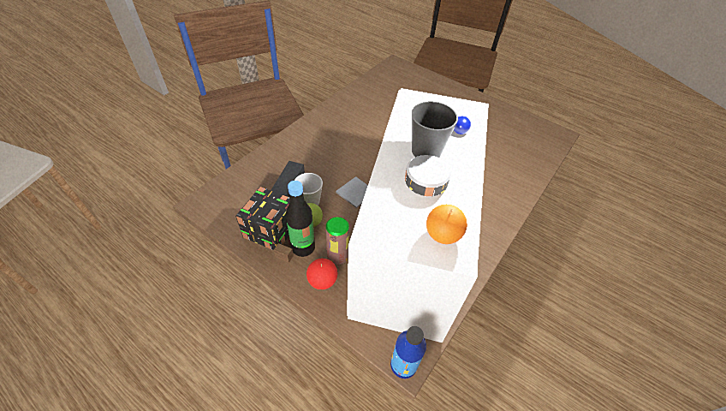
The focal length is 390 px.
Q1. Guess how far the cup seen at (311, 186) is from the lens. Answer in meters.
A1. about 1.09 metres

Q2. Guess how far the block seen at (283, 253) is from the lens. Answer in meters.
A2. about 0.95 metres

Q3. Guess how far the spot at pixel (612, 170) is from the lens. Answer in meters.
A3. about 2.40 metres

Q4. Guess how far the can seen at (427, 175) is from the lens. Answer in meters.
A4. about 0.73 metres

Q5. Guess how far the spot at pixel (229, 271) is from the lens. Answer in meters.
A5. about 1.85 metres

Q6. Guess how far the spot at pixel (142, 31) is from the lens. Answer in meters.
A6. about 2.37 metres

